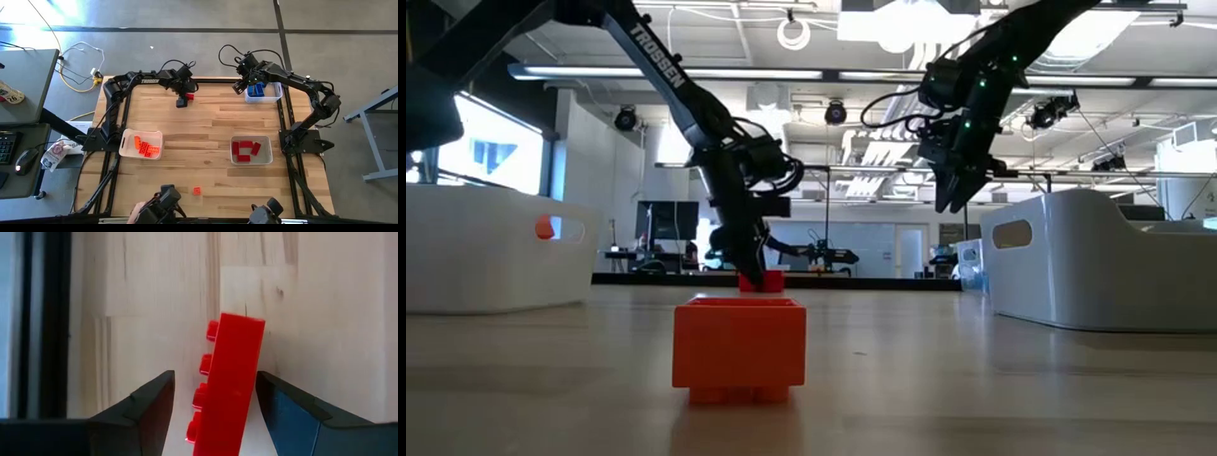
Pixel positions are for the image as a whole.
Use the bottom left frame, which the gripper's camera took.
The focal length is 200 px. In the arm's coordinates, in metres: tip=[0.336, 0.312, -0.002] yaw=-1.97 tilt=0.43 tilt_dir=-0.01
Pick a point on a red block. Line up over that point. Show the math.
Red block: at (231, 375)
Where the gripper would land: (218, 381)
Gap right in the picture ≈ 0.007 m
Gap up in the picture ≈ 0.005 m
Picture right, in the arm's axes = (cos(yaw), sin(yaw)) = (cos(-1.97), sin(-1.97)) = (-0.389, -0.921)
Picture up, in the arm's axes = (-sin(yaw), cos(yaw)) = (0.921, -0.389)
Move = gap right * picture right + gap up * picture up = 0.007 * (-0.389, -0.921) + 0.005 * (0.921, -0.389) = (0.002, -0.008) m
Goal = tip + move = (0.336, 0.312) + (0.002, -0.008) = (0.338, 0.304) m
Length of the move = sqrt(0.002^2 + (-0.008)^2) = 0.008 m
Lined up before the move (within 0.02 m)? 0.008 < 0.02, so yes
